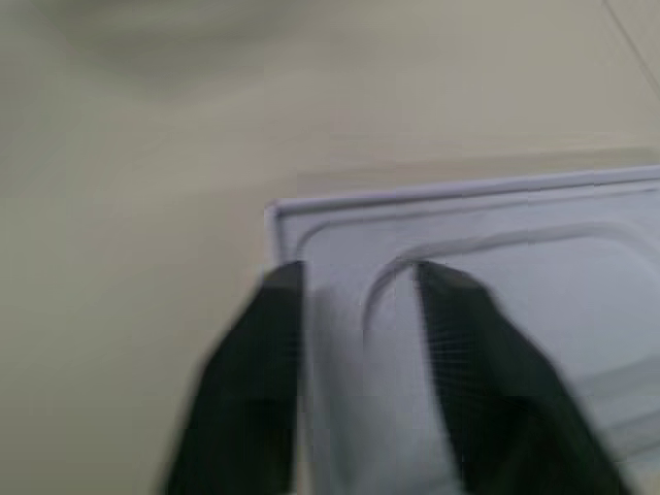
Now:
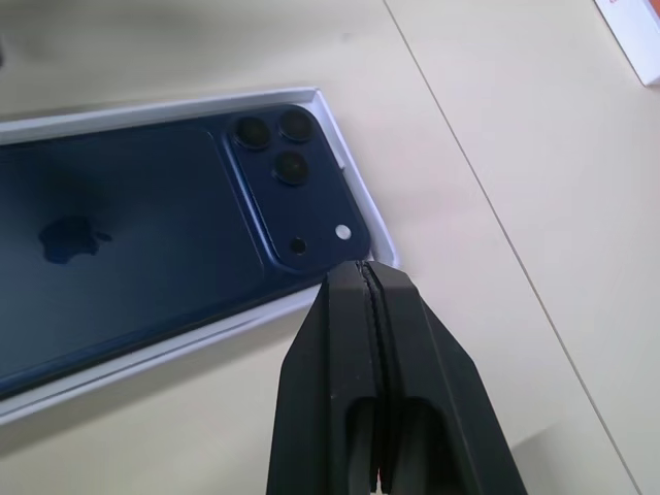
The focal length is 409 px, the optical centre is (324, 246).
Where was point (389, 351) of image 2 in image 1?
on the gripper
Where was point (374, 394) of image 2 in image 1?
on the gripper
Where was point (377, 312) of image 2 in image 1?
on the gripper
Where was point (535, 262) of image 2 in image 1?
out of view
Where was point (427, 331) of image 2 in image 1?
on the gripper
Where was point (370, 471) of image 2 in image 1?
on the gripper
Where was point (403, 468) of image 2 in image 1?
on the gripper
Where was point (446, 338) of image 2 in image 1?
on the gripper
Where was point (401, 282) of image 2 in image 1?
on the gripper
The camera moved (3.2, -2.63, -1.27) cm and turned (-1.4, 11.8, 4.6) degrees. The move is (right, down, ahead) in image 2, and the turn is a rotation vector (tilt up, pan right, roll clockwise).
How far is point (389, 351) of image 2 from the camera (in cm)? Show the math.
In image 1: it moves with the camera, so can't triangulate
Depth by eye ≈ 6.4 cm
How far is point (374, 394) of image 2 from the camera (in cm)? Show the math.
In image 1: it moves with the camera, so can't triangulate
Depth by eye ≈ 5.8 cm
